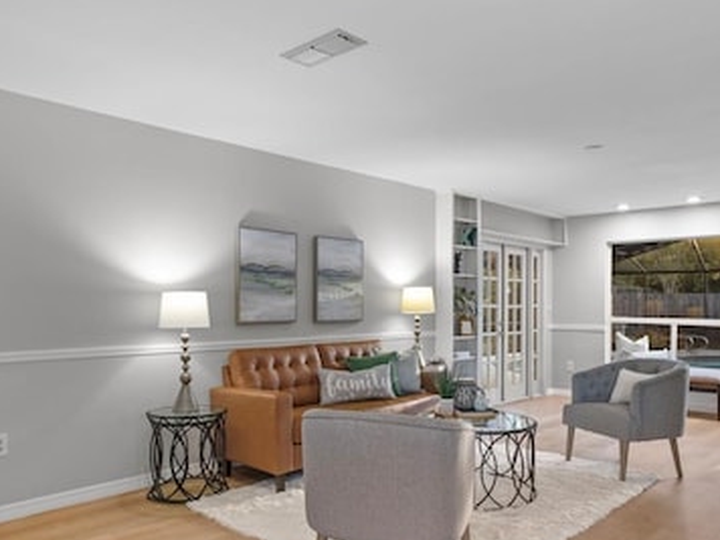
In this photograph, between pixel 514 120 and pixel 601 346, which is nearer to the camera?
pixel 514 120

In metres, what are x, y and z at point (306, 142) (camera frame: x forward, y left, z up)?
(4.64, 0.39, 0.91)

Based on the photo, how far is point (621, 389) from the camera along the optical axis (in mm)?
4660

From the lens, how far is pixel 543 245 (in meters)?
8.49

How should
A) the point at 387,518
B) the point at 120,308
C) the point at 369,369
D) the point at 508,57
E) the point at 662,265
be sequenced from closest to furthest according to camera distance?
the point at 387,518 → the point at 508,57 → the point at 120,308 → the point at 369,369 → the point at 662,265

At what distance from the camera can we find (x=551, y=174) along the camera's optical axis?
5.79m

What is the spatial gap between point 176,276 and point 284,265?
0.96 meters

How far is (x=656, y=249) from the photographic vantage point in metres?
8.05

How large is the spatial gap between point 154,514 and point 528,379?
18.7 ft

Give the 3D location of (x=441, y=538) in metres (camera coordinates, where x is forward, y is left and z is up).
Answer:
(2.39, -0.31, -1.04)

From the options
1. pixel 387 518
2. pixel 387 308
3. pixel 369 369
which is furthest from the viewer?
pixel 387 308

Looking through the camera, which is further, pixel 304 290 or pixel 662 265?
pixel 662 265

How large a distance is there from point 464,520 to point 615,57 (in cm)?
224

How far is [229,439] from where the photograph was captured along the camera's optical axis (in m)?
4.19

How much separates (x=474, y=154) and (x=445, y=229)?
161cm

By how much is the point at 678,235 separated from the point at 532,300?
1.84 metres

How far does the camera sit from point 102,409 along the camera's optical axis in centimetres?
384

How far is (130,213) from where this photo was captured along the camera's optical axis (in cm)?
405

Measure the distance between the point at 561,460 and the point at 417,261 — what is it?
2395 millimetres

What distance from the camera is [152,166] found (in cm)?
418

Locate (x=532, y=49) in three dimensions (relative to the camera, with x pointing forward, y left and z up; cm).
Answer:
(302, -79, 100)

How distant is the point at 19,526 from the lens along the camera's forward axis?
10.8 feet

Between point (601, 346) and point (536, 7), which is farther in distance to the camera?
point (601, 346)
